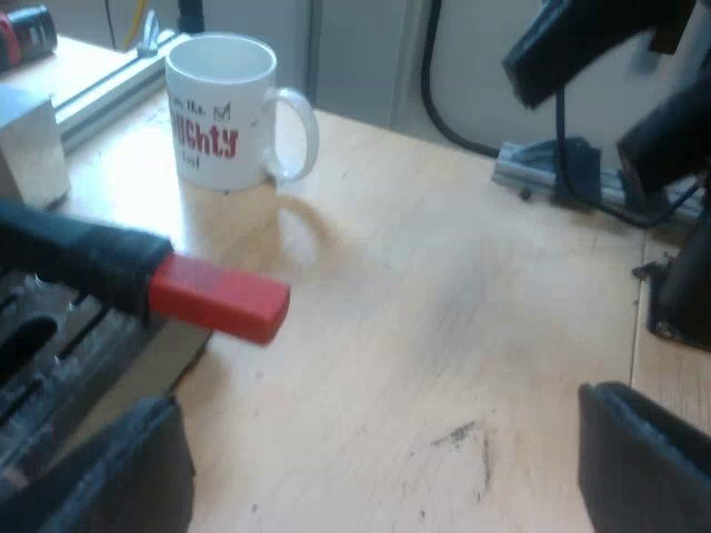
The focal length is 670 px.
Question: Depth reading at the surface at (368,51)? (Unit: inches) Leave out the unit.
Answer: 53.9

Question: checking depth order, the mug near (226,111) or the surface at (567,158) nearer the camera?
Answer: mug near (226,111)

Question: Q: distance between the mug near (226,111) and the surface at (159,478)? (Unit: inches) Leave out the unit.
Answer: 16.5

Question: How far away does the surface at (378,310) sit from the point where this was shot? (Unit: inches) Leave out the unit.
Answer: 17.8

